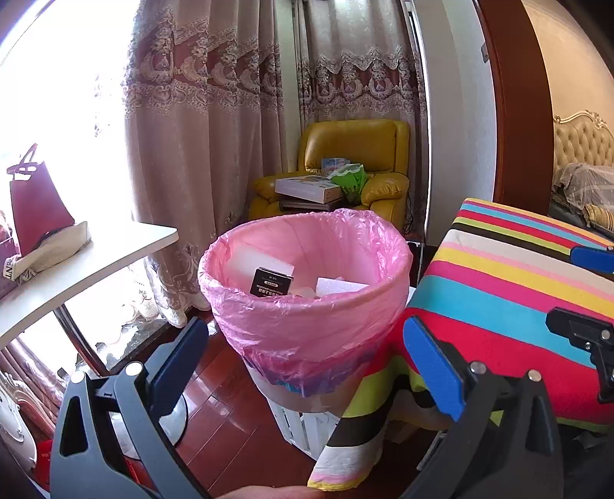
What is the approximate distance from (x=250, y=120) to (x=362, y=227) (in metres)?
1.383

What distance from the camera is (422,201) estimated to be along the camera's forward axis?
5.649 feet

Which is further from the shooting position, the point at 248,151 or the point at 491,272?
the point at 248,151

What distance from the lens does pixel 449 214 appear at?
5.018ft

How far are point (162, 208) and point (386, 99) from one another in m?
1.762

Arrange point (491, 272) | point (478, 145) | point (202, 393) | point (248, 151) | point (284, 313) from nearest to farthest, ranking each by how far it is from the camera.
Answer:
point (284, 313) < point (491, 272) < point (202, 393) < point (478, 145) < point (248, 151)

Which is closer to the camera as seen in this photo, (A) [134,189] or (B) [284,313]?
(B) [284,313]

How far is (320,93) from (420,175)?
1111mm

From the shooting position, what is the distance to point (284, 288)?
25.5 centimetres

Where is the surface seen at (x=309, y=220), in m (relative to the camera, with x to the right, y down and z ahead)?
(0.002, -0.052, 0.376)

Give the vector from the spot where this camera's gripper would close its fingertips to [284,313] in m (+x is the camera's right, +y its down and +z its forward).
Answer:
(-0.017, 0.009, 0.039)

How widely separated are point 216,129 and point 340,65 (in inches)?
49.68

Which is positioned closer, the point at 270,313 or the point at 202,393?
the point at 270,313

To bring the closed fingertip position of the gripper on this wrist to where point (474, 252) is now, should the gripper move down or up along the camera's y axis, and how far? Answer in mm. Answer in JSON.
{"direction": "up", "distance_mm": 35}

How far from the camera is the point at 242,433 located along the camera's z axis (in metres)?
0.663

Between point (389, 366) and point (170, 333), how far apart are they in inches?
50.12

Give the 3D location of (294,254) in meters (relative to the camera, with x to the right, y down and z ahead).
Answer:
(-0.023, 0.002, 0.391)

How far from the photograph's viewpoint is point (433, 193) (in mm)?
1548

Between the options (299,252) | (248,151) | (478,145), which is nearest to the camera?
(299,252)

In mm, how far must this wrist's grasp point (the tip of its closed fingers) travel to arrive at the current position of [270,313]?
51

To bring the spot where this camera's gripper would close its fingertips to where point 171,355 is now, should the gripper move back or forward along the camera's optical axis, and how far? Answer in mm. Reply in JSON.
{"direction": "back", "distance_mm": 56}

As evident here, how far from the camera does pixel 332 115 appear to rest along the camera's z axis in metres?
1.795

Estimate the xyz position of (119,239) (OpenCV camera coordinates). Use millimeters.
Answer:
(-470, -34, 451)

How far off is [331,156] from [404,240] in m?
1.538

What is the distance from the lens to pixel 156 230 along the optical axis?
465 mm

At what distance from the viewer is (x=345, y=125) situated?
1.580 m

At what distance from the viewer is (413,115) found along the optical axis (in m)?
1.459
